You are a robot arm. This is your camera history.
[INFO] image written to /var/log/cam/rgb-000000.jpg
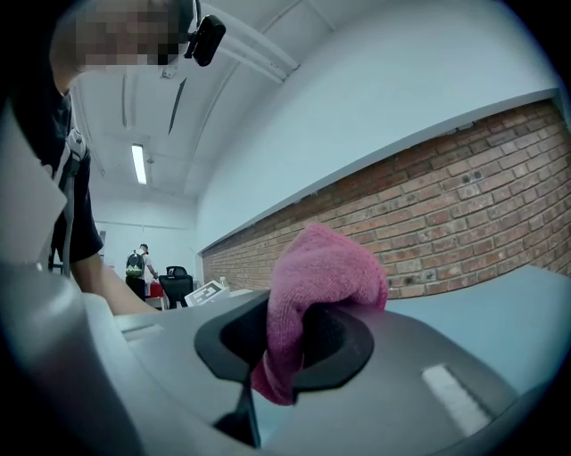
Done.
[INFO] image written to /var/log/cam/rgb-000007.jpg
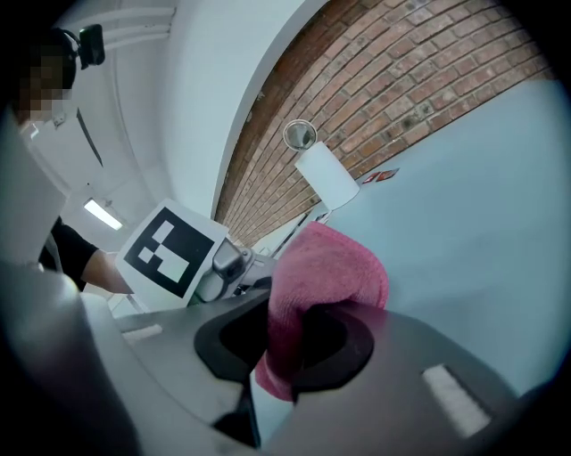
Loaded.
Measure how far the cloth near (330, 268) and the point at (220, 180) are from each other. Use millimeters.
1287
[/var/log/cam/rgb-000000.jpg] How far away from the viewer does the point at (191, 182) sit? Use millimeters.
3060
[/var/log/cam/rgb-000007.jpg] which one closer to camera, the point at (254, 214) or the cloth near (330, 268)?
cloth near (330, 268)
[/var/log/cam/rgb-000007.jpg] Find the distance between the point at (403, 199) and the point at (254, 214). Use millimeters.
1219
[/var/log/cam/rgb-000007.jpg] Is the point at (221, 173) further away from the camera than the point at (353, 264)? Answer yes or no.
Yes
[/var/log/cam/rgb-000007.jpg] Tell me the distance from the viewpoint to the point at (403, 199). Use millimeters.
211
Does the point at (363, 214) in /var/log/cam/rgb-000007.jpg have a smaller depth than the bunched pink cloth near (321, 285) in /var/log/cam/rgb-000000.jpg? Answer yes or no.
No
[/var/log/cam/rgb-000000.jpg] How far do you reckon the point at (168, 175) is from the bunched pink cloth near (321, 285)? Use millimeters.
4115
